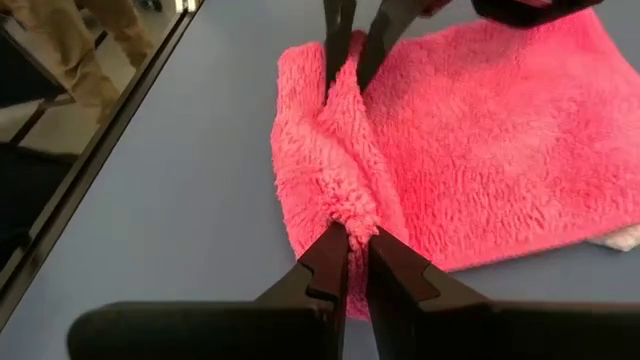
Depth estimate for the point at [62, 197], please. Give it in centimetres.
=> About 18.6 cm.
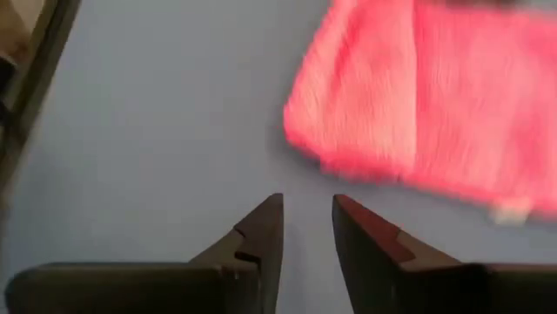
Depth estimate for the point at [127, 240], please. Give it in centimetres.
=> About 12.5 cm.
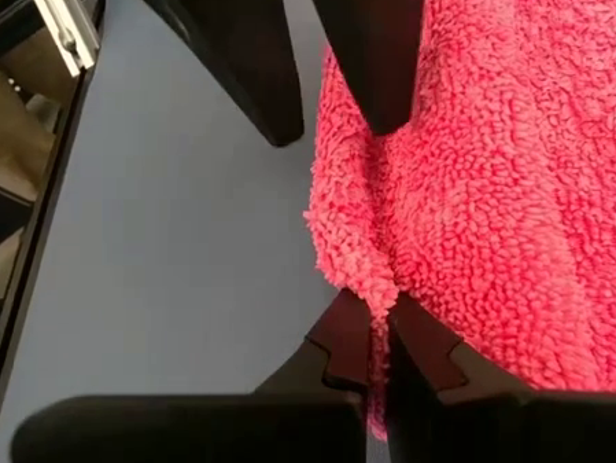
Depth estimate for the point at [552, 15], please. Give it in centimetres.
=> About 13.7 cm.
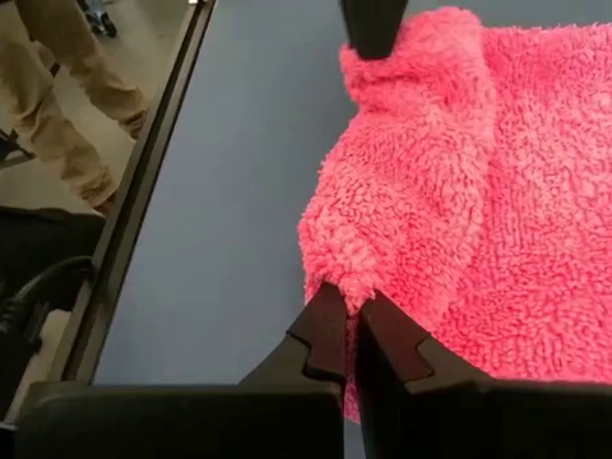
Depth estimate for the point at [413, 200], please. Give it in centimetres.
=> About 11.8 cm.
